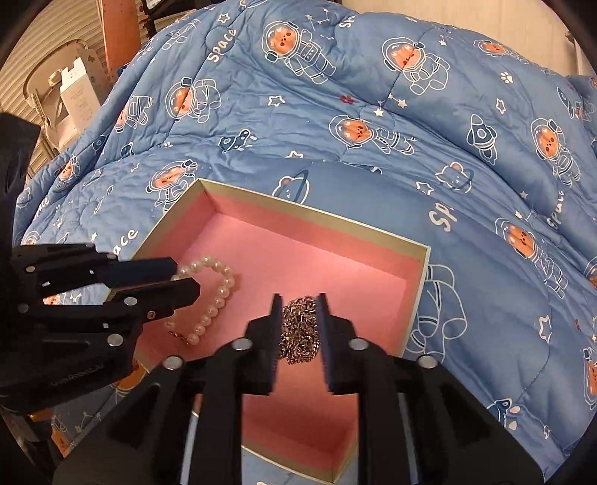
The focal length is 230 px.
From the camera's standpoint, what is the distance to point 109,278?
104 millimetres

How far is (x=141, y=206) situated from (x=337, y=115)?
0.985 feet

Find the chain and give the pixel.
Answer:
(300, 328)

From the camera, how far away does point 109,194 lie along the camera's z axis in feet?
0.908

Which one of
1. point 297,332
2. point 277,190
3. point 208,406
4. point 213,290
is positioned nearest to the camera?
point 208,406

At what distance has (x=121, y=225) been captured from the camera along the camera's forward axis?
23.2cm

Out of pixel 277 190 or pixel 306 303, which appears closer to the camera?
pixel 306 303

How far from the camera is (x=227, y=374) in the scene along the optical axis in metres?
0.060

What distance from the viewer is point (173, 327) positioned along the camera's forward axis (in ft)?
0.533

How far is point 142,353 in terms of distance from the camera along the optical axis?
0.123m

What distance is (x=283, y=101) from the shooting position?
1.018ft

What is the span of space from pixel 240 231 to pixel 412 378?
0.185 m

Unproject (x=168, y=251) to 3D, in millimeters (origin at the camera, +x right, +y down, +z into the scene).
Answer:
(-117, 10, 184)

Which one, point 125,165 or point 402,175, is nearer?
point 402,175

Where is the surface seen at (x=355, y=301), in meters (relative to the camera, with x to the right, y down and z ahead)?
(0.042, 0.045, 0.163)

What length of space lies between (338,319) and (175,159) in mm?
330

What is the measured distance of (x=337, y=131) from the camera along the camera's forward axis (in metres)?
0.286

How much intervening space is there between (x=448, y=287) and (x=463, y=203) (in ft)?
0.424
